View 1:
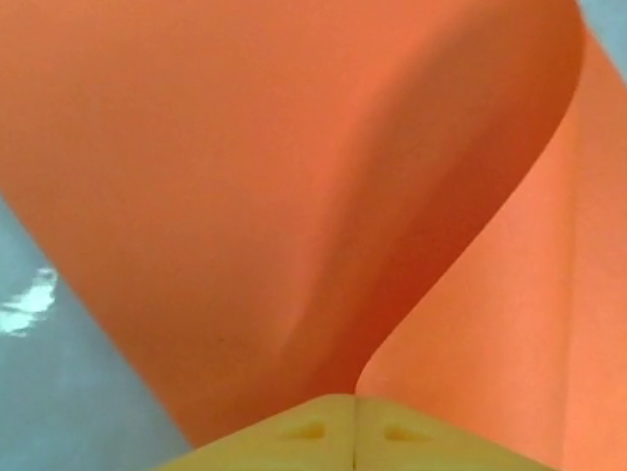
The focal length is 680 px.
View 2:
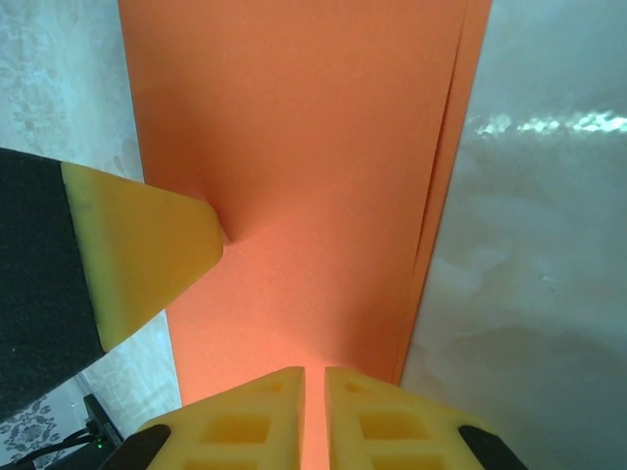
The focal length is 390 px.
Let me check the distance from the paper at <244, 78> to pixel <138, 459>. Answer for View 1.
6.2 cm
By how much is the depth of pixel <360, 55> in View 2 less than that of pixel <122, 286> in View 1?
2.9 cm
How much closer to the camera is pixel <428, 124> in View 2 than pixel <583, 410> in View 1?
5.4 cm
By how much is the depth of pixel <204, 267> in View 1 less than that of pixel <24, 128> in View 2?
23.2 cm
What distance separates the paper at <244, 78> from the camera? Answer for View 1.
10.7 cm
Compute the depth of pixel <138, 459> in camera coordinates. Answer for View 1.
10.8 cm
